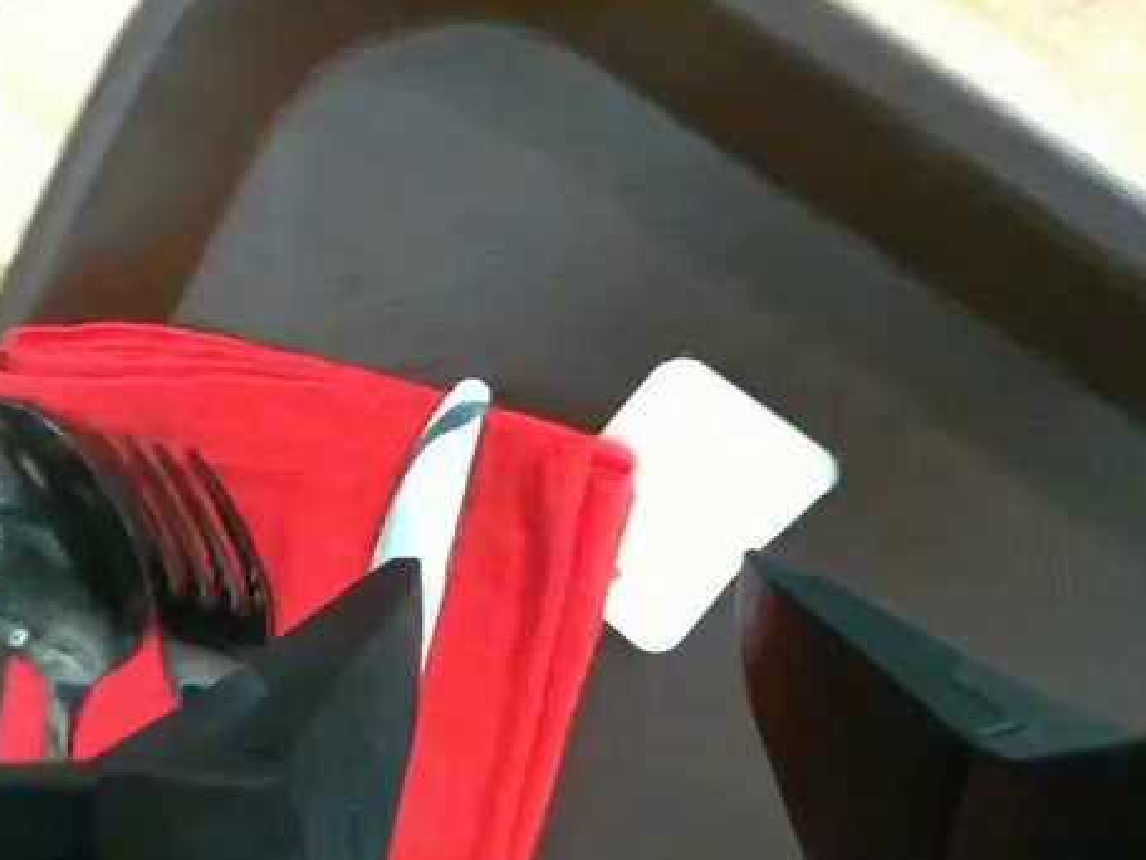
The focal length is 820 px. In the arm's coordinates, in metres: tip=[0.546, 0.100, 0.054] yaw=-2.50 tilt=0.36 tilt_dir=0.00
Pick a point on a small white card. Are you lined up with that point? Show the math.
Small white card: pixel (702, 506)
Spot straight below the gripper: (621, 521)
Offset right in the picture ≈ 0.013 m
Offset up in the picture ≈ 0.003 m
Picture right, in the arm's axes = (cos(yaw), sin(yaw)) = (cos(-2.50), sin(-2.50)) = (-0.801, -0.598)
Picture up, in the arm's axes = (-sin(yaw), cos(yaw)) = (0.598, -0.801)
Move = offset right · picture right + offset up · picture up = 0.013 · (-0.801, -0.598) + 0.003 · (0.598, -0.801) = (-0.009, -0.010) m
Target = tip + move = (0.546, 0.100) + (-0.009, -0.010) = (0.537, 0.090) m
Length of the move = √((-0.009)² + (-0.010)²) = 0.013 m
Lined up (within 0.02 m)? 0.013 < 0.02, so yes
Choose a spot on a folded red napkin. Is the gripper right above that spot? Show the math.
Folded red napkin: pixel (511, 597)
Spot straight below the gripper: (621, 521)
Offset right in the picture ≈ -0.019 m
Offset up in the picture ≈ -0.014 m
Picture right, in the arm's axes = (cos(yaw), sin(yaw)) = (cos(-2.50), sin(-2.50)) = (-0.801, -0.598)
Picture up, in the arm's axes = (-sin(yaw), cos(yaw)) = (0.598, -0.801)
Move = offset right · picture right + offset up · picture up = -0.019 · (-0.801, -0.598) + (-0.014) · (0.598, -0.801) = (0.007, 0.023) m
Target = tip + move = (0.546, 0.100) + (0.007, 0.023) = (0.553, 0.123) m
Length of the move = √(0.007² + 0.023²) = 0.024 m
Lined up (within 0.02 m)? 0.024 ≥ 0.02, so no
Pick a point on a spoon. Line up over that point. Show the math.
Spoon: pixel (21, 536)
Spot straight below the gripper: (621, 521)
Offset right in the picture ≈ -0.115 m
Offset up in the picture ≈ -0.007 m
Picture right, in the arm's axes = (cos(yaw), sin(yaw)) = (cos(-2.50), sin(-2.50)) = (-0.801, -0.598)
Picture up, in the arm's axes = (-sin(yaw), cos(yaw)) = (0.598, -0.801)
Move = offset right · picture right + offset up · picture up = -0.115 · (-0.801, -0.598) + (-0.007) · (0.598, -0.801) = (0.088, 0.074) m
Target = tip + move = (0.546, 0.100) + (0.088, 0.074) = (0.634, 0.174) m
Length of the move = √(0.088² + 0.074²) = 0.115 m
Lined up to begin with (within 0.02 m)? 0.115 ≥ 0.02, so no
